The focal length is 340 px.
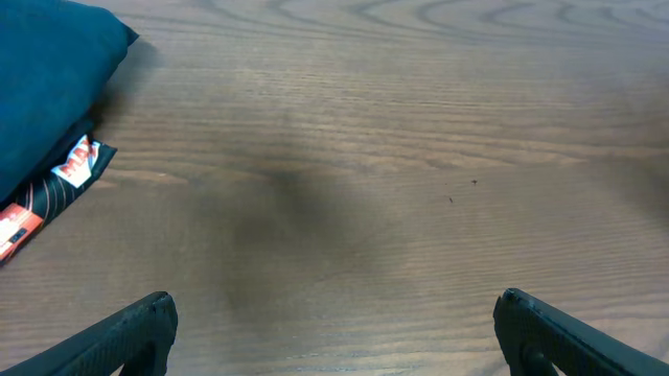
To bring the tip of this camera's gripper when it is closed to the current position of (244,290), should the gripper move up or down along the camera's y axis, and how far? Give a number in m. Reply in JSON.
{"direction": "down", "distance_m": 0.051}

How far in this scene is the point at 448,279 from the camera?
310 millimetres

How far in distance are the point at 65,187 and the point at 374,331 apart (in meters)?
0.282

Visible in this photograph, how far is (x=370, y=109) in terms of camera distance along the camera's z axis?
384 mm

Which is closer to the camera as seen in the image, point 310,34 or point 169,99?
point 169,99

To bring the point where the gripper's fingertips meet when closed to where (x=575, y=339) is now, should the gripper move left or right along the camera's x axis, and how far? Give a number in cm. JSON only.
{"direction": "right", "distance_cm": 4.9}

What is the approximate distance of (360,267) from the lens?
0.994ft

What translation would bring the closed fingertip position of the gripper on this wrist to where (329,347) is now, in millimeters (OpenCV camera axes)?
(-5, 93, 175)

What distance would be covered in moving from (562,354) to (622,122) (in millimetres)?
508

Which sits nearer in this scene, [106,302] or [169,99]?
[106,302]

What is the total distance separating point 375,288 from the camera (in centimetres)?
29.7

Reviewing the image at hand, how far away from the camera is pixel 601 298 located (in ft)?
1.066

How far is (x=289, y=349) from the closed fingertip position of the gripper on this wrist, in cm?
19.8

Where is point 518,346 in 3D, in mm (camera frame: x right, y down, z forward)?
(46, 40, 85)

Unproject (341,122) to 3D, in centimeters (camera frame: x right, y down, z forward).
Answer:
(0.4, -7.2, 37.0)

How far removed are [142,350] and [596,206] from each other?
1.458 ft

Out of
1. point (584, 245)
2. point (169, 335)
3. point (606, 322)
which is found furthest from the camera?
point (584, 245)

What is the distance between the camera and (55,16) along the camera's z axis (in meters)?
0.262

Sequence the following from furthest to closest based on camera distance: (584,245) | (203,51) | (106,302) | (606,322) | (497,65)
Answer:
1. (497,65)
2. (203,51)
3. (584,245)
4. (606,322)
5. (106,302)

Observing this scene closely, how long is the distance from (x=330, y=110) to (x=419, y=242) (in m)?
0.171

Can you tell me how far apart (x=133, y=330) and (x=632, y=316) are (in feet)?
1.378

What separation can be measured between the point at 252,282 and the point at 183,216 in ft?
0.281

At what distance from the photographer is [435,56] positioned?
439 millimetres

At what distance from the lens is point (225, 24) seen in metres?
0.409

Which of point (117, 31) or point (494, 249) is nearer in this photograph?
point (117, 31)

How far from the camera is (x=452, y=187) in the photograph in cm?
35.4

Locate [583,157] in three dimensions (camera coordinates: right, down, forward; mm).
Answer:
(295, -38, 403)
